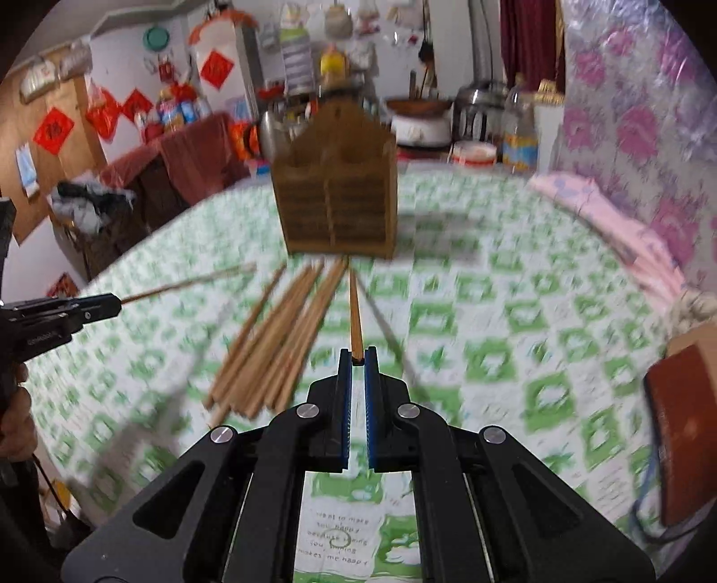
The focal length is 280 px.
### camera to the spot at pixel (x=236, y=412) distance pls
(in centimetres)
18.2 centimetres

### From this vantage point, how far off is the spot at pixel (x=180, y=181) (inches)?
57.3 inches

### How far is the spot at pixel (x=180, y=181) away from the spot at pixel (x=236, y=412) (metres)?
1.858 metres

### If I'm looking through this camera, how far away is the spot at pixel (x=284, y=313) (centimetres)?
26.8 centimetres

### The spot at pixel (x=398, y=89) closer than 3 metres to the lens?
Yep

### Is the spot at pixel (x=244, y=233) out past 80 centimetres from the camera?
Nope

